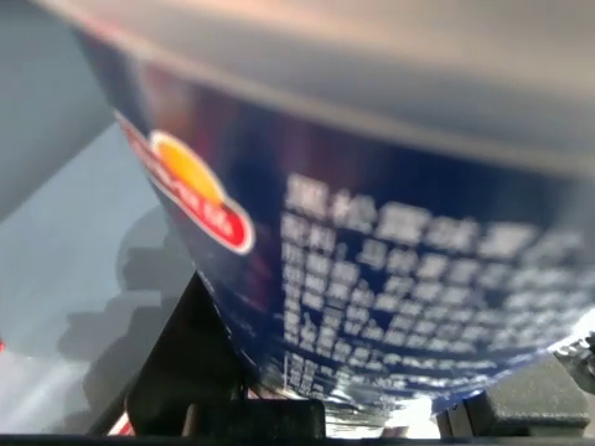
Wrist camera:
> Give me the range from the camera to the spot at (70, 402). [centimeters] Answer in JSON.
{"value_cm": 19.4}
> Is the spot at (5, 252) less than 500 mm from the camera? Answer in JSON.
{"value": true}
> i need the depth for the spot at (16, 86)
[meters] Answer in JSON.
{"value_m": 0.263}
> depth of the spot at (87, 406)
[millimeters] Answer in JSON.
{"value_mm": 194}
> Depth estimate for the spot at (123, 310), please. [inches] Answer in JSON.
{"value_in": 8.4}
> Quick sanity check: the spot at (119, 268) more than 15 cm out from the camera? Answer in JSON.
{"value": true}
